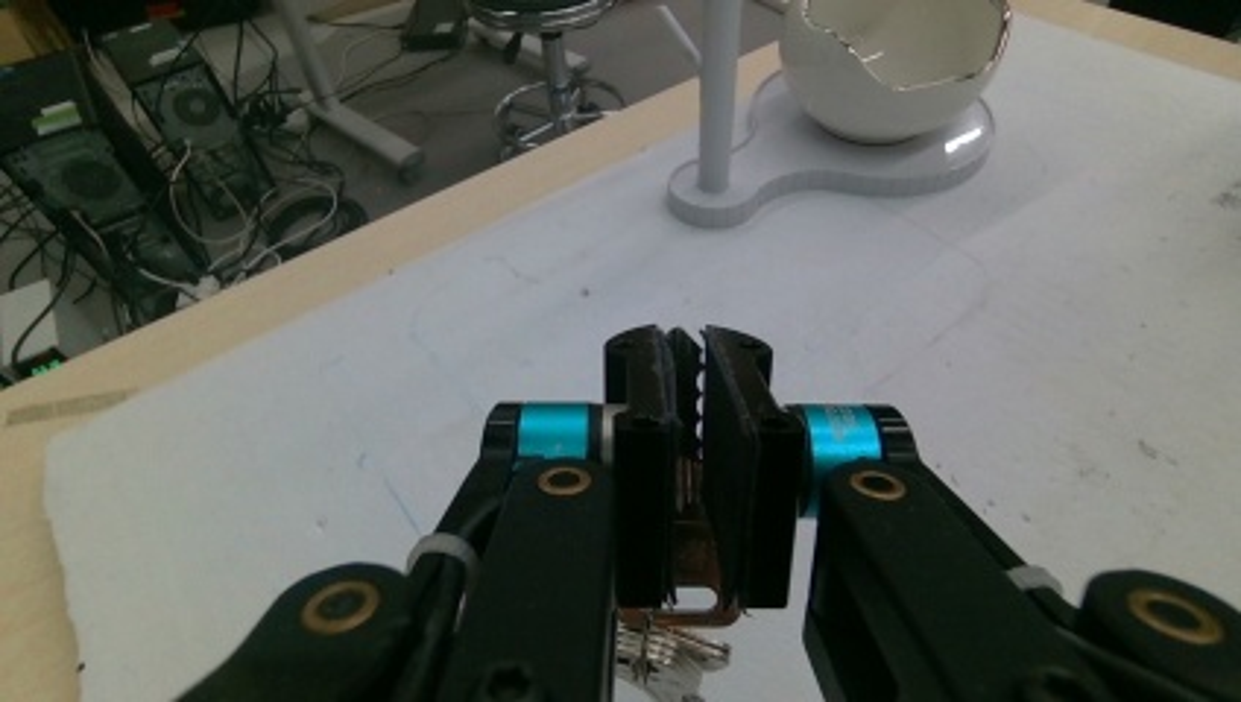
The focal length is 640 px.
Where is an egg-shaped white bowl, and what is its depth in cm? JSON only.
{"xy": [891, 62], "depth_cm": 44.0}
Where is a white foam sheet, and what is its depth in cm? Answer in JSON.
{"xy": [1014, 302], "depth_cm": 34.7}
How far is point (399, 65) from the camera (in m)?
1.944
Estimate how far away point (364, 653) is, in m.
0.051
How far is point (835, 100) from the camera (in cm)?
39.4
